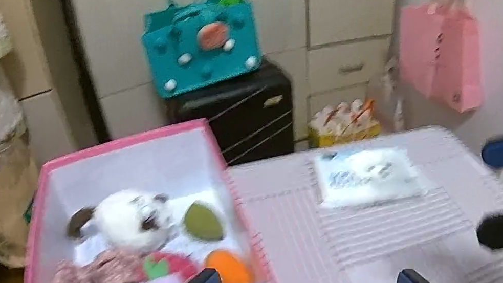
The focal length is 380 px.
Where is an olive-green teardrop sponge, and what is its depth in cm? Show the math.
Position in the image: (201, 222)
Edge pixels: (186, 212), (224, 235)
Span in pixels = √((224 - 186)² + (235 - 212)²) = 44 px
Actual span ≈ 5.2 cm
Distance = focal length × actual span / span in pixels = 380 × 5.2 / 44 = 44.9 cm
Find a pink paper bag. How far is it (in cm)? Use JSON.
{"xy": [437, 33], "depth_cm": 101.3}
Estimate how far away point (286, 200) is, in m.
0.50
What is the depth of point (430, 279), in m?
0.40
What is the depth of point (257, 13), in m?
1.10
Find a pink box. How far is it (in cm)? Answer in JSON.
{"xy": [176, 160], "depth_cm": 44.9}
